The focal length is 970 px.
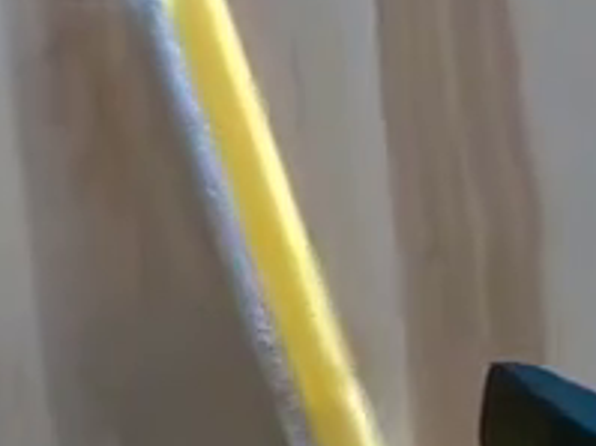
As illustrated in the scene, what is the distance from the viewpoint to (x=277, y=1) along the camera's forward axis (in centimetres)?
10.3

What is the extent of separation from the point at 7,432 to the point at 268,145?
42 mm

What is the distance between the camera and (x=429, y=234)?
10.9 cm

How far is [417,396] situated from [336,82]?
0.04m

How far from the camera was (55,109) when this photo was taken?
99 mm

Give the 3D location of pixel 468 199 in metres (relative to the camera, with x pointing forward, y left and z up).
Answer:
(0.110, -0.018, 0.003)

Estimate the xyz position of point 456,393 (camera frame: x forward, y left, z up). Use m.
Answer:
(0.111, -0.017, -0.019)

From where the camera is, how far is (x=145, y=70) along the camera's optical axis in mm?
101

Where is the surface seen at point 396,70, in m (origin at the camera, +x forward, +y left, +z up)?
(0.107, -0.010, 0.016)

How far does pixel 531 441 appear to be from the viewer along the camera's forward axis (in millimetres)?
99

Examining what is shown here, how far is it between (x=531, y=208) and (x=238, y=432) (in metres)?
0.04

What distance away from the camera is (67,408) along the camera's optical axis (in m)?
0.10

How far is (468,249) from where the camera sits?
0.11m

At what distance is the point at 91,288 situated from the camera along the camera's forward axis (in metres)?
0.10

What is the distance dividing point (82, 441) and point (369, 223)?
39mm

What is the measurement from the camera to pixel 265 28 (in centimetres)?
10.3

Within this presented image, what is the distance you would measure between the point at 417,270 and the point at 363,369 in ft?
0.04
